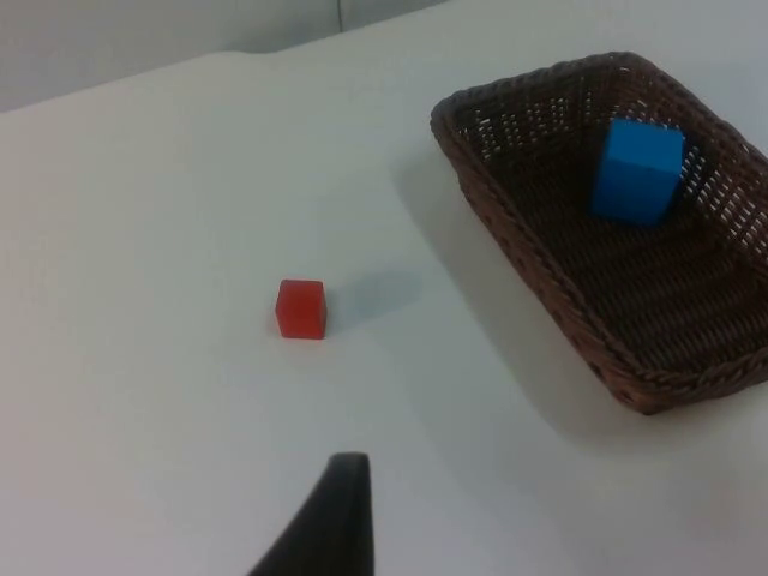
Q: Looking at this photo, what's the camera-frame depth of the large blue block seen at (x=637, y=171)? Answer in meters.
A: 0.505 meters
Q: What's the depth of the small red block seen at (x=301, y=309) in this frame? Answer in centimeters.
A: 47.8 centimeters
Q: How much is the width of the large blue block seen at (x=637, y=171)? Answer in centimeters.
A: 5.5 centimeters
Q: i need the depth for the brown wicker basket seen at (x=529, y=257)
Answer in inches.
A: 17.9 inches
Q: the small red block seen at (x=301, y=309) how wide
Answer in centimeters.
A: 3.3 centimeters
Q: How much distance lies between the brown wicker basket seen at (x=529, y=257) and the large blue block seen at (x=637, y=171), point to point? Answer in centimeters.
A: 11.5 centimeters
